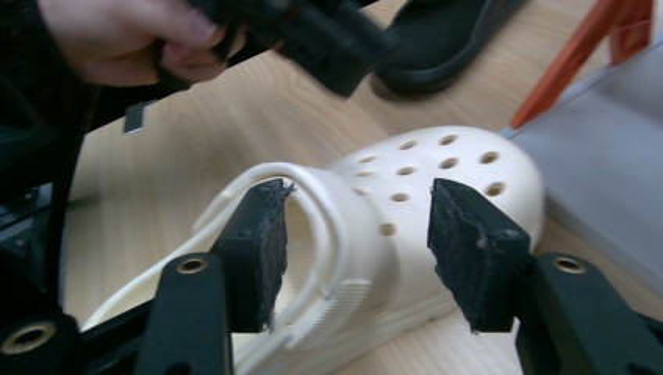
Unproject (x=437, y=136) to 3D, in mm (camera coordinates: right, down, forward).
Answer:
(58, -28, 186)

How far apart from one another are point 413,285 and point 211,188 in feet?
0.63

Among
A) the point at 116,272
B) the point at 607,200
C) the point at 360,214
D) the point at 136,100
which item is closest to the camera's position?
the point at 360,214

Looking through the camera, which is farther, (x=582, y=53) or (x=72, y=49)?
(x=582, y=53)

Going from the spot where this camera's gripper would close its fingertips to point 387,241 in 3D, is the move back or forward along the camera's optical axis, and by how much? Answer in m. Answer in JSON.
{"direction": "forward", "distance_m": 0.037}

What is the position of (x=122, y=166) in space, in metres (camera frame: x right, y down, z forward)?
(-0.201, -0.020, 0.327)

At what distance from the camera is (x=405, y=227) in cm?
15.6

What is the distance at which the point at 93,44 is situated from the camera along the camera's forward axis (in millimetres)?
183

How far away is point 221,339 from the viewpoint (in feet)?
0.16

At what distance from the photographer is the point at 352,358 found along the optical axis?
181 mm

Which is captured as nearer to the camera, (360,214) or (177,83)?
(360,214)

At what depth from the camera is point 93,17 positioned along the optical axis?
0.17m

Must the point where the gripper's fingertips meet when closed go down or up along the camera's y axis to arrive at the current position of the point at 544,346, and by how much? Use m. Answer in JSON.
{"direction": "down", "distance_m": 0.023}

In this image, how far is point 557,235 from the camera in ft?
0.67

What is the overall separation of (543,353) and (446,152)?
0.415 feet

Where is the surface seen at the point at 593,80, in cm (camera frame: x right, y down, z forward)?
(20.4, -8.3, 26.1)

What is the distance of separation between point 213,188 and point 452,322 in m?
0.21

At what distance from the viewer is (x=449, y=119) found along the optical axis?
28.0 centimetres

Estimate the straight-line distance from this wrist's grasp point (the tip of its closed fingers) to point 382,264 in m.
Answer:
0.04

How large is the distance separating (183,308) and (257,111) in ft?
0.99

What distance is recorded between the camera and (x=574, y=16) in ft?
1.10

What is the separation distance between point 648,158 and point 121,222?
15.21 inches

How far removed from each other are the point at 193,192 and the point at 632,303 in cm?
30.0

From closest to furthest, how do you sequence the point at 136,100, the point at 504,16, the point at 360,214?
1. the point at 360,214
2. the point at 504,16
3. the point at 136,100

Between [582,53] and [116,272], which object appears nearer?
[582,53]

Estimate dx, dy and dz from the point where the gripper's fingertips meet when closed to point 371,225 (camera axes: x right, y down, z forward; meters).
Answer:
(0.009, 0.010, 0.035)

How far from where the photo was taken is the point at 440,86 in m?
0.29
